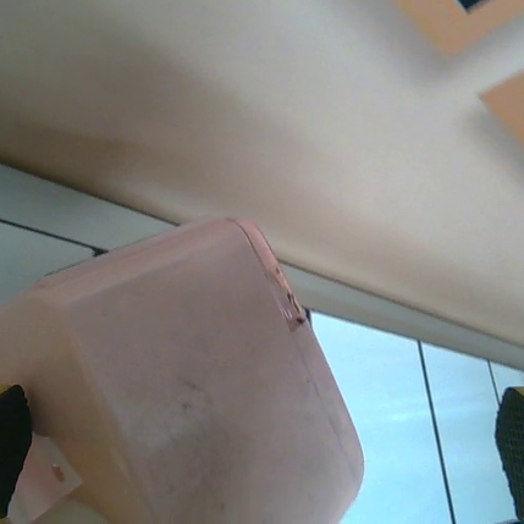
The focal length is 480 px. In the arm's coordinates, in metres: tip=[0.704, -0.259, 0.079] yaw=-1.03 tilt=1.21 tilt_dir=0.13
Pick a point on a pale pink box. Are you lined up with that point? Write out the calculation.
Pale pink box: pixel (186, 379)
Spot straight below the gripper: (252, 411)
Gap right in the image ≈ -0.017 m
Gap up in the image ≈ 0.003 m
Image right, in the arm's axes = (cos(yaw), sin(yaw)) = (cos(-1.03), sin(-1.03)) = (0.515, -0.857)
Image up, in the arm's axes = (-sin(yaw), cos(yaw)) = (0.857, 0.515)
Move = gap right × image right + gap up × image up = -0.017 × (0.515, -0.857) + 0.003 × (0.857, 0.515) = (-0.006, 0.016) m
Goal = tip + move = (0.704, -0.259) + (-0.006, 0.016) = (0.698, -0.243) m
Length of the move = √((-0.006)² + 0.016²) = 0.017 m
Lined up (within 0.02 m)? 0.017 < 0.02, so yes
